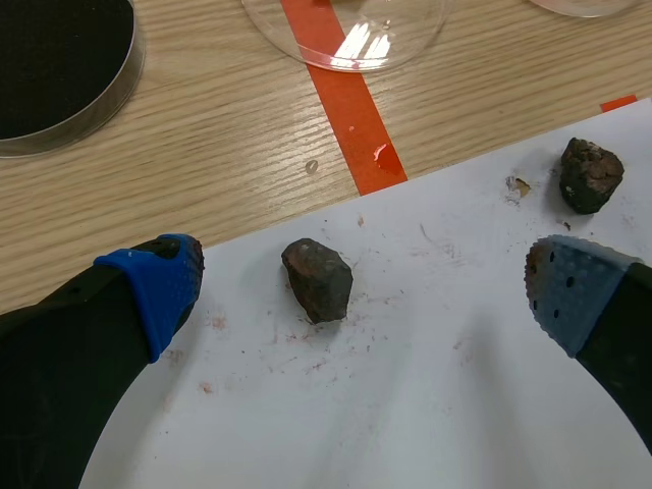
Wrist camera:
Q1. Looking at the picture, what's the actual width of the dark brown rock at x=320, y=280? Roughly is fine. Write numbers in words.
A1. Two centimetres.

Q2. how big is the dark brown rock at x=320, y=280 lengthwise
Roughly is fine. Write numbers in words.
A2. Three centimetres.

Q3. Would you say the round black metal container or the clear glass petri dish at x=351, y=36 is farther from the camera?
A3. The clear glass petri dish.

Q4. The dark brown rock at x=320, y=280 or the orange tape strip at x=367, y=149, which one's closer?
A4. The dark brown rock.

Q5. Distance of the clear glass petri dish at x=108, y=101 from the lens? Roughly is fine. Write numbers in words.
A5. Fourteen centimetres.

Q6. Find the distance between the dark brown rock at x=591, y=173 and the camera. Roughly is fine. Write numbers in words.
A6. Fourteen centimetres.

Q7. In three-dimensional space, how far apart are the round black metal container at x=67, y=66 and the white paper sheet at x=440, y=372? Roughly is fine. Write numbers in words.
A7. Seventeen centimetres.

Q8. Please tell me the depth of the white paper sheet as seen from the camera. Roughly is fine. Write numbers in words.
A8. Fourteen centimetres.

